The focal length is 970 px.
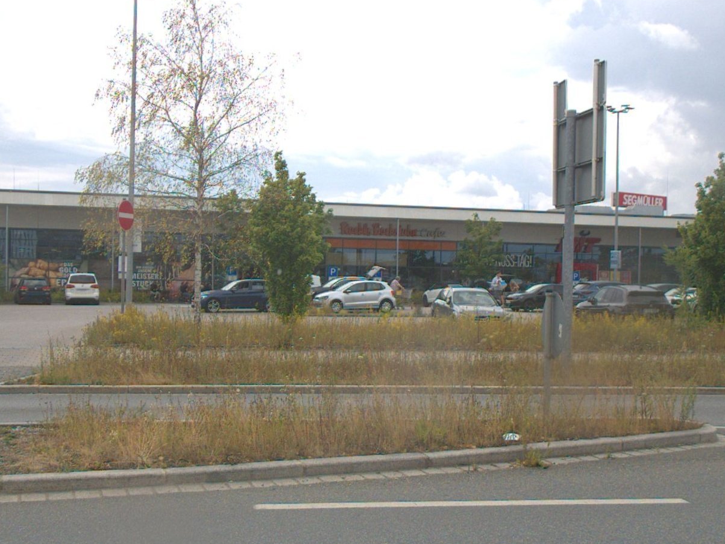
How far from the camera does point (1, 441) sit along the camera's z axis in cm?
806

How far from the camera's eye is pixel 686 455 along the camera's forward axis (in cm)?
857

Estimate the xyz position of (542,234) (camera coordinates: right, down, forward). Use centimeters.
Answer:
(1376, -273, 7553)

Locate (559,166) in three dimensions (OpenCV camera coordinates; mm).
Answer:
(3349, -1709, 16779)

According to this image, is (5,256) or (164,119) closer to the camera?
(164,119)

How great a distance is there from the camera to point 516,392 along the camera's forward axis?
859 centimetres

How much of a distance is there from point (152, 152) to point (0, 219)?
146 ft

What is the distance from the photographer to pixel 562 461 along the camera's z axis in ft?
26.7

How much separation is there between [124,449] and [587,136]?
10.7 metres

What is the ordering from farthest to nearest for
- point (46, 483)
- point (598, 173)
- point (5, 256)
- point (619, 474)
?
point (5, 256) → point (598, 173) → point (619, 474) → point (46, 483)

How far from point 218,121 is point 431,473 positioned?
14.3 m

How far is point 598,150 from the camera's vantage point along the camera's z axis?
15221 mm

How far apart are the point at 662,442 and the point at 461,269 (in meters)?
57.4

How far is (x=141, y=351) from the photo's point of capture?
49.8 ft

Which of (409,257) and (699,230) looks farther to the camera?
(409,257)

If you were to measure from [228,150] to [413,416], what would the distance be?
51.3 feet

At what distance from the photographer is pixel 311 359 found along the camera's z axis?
15523 millimetres

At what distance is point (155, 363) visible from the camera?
45.9 feet

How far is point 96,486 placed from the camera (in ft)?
21.5

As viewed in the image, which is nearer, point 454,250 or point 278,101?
point 278,101

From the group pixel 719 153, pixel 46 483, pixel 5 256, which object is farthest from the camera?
pixel 5 256

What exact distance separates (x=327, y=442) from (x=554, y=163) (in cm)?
1014

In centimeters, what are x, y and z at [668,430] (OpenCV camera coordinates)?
(291, 144, 938)
